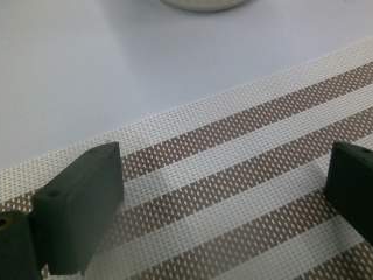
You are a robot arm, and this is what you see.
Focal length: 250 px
- How far apart are the placemat located at <280, 175> and the point at <334, 52> in real space, point to point? Round it.
- Approximately 8 centimetres.
- Can you tell how far the placemat located at <280, 175> is from the camera? Round it.
- Roughly 10 centimetres from the viewpoint.
- the depth at the point at <204, 211>? Round it.
- I'd estimate 10 centimetres.
- What's the z-distance of the point at <298, 65> from the camera? Round it.
- Roughly 13 centimetres from the viewpoint.
- what depth is the point at <334, 52> at
Round it.
- Approximately 13 centimetres.
- Find out if the point at <228, 44> is farther than 30 centimetres from the camera
Reply YES or NO.
- NO
